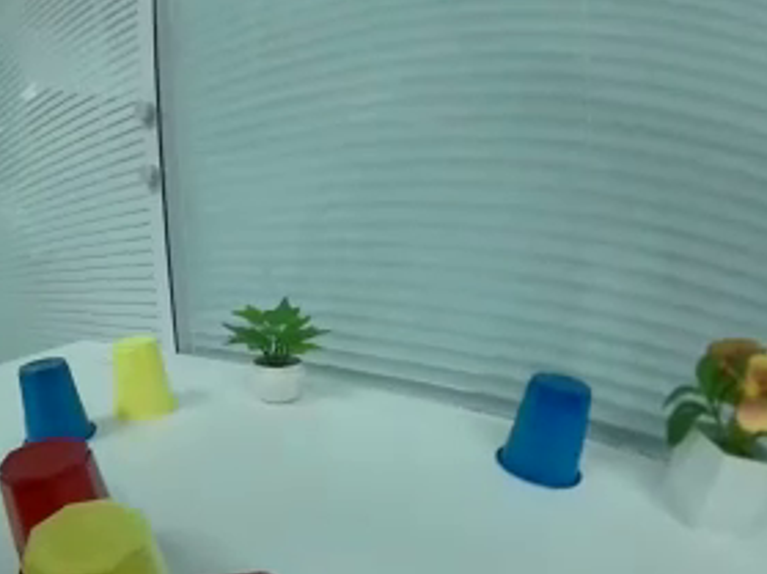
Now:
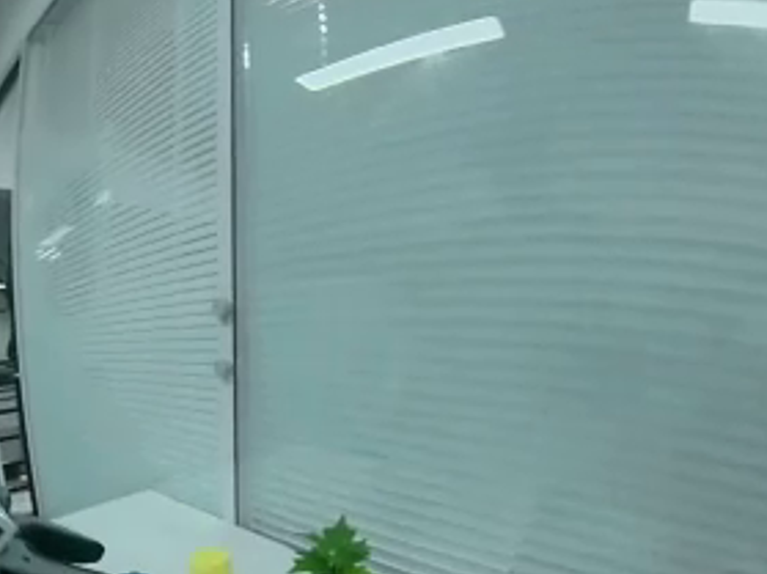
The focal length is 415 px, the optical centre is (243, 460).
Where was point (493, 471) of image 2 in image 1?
[446, 230]
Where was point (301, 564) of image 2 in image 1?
[237, 339]
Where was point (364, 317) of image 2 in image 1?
[296, 90]
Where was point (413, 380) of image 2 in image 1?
[353, 145]
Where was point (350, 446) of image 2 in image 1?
[290, 232]
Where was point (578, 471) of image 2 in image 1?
[538, 219]
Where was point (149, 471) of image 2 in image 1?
[84, 320]
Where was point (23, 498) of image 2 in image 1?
out of view
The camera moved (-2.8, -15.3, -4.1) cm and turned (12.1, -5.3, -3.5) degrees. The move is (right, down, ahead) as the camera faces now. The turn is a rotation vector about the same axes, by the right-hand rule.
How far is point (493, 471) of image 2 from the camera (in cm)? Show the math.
Same point in image 1: (446, 230)
Lens distortion: too large to triangulate
Depth ≈ 42.9 cm
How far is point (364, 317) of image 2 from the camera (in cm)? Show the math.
Same point in image 1: (296, 90)
Lens distortion: too large to triangulate
Depth ≈ 50.0 cm
